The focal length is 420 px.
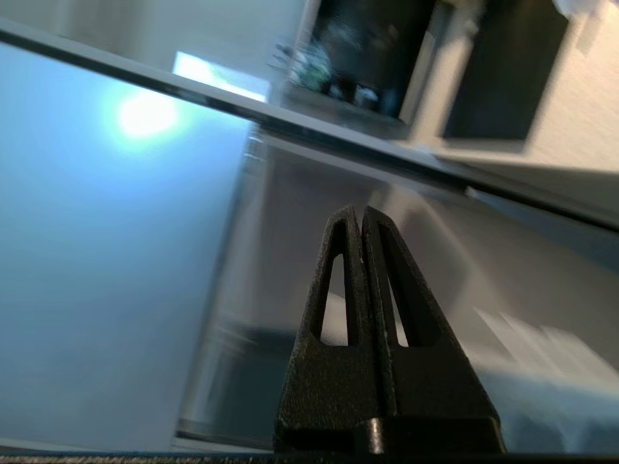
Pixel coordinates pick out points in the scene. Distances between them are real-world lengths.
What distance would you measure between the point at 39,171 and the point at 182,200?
8.30 inches

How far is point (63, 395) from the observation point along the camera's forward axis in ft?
2.315

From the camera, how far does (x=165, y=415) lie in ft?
2.388

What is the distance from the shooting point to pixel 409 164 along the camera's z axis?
79.2 centimetres

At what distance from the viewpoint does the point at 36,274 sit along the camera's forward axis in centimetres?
66.6

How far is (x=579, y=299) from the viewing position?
802 mm

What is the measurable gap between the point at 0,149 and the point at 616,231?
1.118 metres

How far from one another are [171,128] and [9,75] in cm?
23.0

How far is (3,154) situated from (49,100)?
106 millimetres

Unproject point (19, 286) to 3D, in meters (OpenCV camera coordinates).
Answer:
(-0.457, 0.086, 0.667)

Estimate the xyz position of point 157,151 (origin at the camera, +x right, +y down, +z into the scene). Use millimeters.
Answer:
(-237, -126, 658)

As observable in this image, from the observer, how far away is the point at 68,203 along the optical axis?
2.141 ft

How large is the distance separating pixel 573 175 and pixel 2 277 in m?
0.820

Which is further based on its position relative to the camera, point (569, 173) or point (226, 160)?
point (226, 160)

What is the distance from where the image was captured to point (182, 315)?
2.305 feet

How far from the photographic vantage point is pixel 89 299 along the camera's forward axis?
68.3 cm

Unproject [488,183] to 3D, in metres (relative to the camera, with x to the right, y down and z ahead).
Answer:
(0.345, -0.094, 0.784)

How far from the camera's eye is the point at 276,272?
32.08 inches

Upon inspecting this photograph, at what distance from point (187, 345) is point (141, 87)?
42.3 centimetres

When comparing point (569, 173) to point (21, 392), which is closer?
point (569, 173)

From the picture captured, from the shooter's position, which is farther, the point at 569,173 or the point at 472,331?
the point at 472,331
